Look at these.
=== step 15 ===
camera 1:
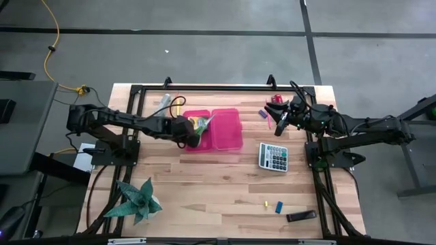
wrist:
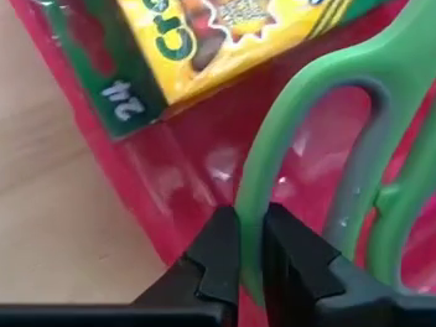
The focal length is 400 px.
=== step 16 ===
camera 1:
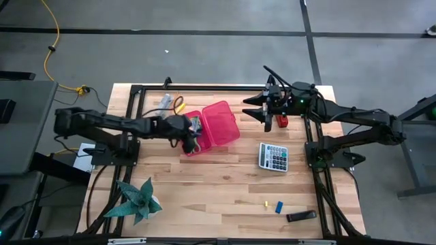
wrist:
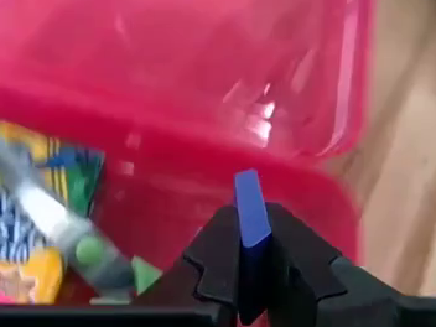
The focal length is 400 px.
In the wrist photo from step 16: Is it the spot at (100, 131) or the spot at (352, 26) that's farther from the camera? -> the spot at (352, 26)
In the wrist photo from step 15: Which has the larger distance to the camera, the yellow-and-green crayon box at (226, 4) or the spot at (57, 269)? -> the spot at (57, 269)
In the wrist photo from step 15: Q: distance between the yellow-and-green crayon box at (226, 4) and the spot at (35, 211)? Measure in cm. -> 9.1cm
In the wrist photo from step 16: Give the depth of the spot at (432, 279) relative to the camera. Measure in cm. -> 22.0cm
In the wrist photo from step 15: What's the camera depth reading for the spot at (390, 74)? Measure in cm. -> 9.5cm
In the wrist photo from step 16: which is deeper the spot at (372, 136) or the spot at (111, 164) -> the spot at (372, 136)
